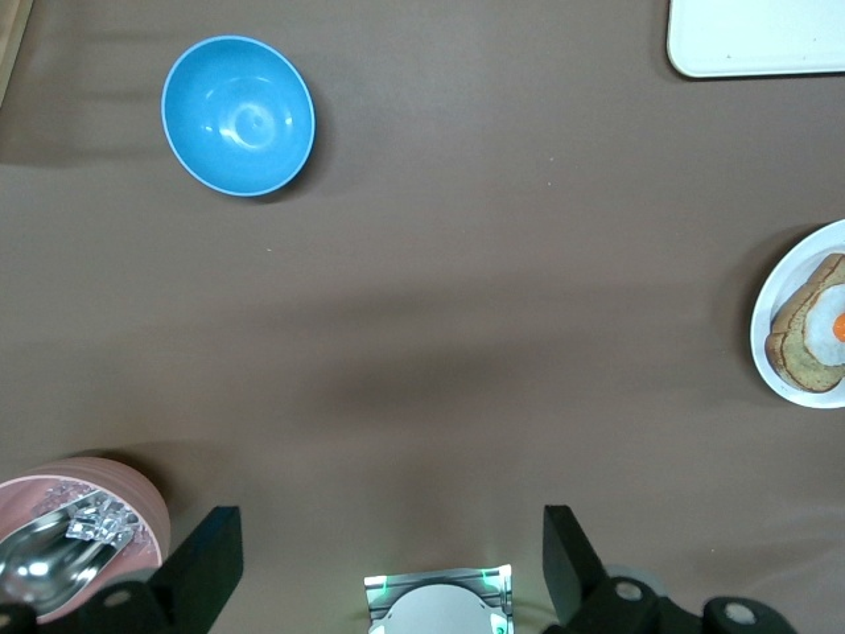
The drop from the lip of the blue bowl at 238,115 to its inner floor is 38 mm.
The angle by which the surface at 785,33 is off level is 1°.
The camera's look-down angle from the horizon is 74°.
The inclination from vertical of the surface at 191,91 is 41°.
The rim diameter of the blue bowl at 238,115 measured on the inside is 127 mm.
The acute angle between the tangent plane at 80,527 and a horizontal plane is 20°.
